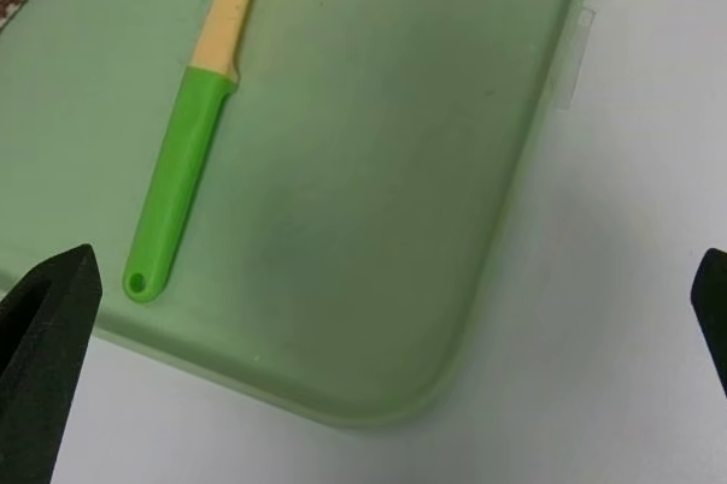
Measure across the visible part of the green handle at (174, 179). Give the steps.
True size ~ 7.7 cm
Opposite edges: (133, 300), (212, 73)
Apparent size = sqrt((212 - 133)**2 + (300 - 73)**2) = 240 px
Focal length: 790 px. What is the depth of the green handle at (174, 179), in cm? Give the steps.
Depth = focal length * true size / apparent size = 790 * 7.7 / 240 = 25.3 cm
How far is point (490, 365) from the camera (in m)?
0.230
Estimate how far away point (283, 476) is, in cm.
24.4
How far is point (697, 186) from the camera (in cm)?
21.8
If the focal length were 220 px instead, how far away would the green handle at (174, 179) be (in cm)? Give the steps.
Depth = focal length * true size / apparent size = 220 * 7.7 / 240 = 7.1 cm
